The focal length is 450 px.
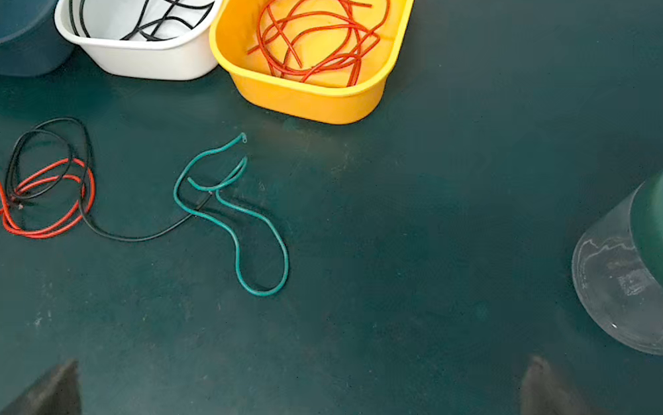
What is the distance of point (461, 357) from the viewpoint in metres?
0.329

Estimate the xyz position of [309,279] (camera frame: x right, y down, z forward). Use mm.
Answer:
(-17, 48, 351)

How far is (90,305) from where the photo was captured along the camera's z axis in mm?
350

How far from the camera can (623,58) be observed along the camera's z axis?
1.349 feet

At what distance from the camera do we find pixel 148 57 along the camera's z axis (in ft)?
1.226

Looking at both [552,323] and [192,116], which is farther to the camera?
[192,116]

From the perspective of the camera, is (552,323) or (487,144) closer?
(552,323)

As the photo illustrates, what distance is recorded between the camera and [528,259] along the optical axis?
351mm

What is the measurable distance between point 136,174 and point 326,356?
8.58 inches

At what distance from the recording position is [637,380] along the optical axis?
320mm

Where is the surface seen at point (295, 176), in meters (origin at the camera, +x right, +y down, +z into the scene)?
(-0.031, -0.027, 0.383)

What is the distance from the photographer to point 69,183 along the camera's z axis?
0.388m

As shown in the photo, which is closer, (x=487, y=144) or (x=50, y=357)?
(x=50, y=357)

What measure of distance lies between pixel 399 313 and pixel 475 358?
0.055 metres

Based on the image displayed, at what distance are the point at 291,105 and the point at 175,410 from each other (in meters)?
0.227

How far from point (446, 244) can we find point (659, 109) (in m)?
0.218

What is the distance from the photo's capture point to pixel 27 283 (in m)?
0.358
